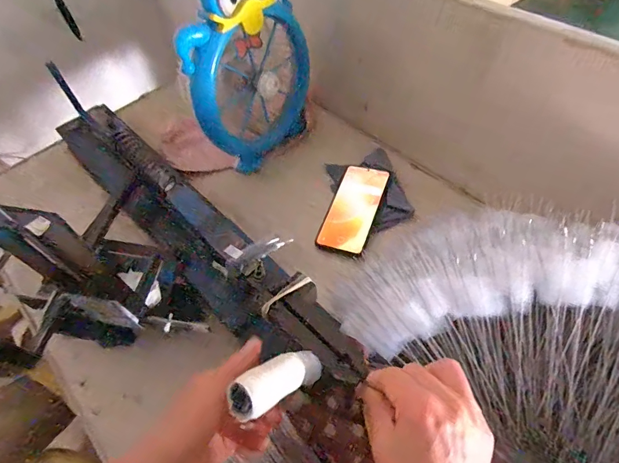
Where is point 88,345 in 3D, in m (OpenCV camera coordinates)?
(-0.303, 0.156, 0.530)

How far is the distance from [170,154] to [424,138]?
1.623 feet

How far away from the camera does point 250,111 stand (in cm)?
64.1

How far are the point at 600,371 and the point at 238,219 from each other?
55.1cm

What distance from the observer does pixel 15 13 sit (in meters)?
0.970

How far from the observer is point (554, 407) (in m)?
0.388

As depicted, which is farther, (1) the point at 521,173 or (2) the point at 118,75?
(2) the point at 118,75

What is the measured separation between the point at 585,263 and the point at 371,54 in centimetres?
49.5

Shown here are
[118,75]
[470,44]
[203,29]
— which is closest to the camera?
[203,29]

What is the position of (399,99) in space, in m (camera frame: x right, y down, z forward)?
(0.164, -0.241, 0.708)

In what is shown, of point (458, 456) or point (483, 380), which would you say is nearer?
point (458, 456)

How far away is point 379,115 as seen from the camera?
0.724 meters

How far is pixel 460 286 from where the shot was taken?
382 mm

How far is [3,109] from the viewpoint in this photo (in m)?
1.093

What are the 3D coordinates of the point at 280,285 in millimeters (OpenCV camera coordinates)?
(-28, 53, 376)

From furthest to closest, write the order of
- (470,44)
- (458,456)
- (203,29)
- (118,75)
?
(118,75) > (470,44) > (203,29) > (458,456)

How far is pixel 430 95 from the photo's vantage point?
69.2 cm

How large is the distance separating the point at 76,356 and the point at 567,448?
0.591 meters

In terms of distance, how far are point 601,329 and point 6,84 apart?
4.563ft

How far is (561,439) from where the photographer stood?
1.276 feet

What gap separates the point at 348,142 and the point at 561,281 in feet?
1.554

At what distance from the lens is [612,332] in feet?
1.193

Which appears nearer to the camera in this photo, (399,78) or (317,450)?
(317,450)
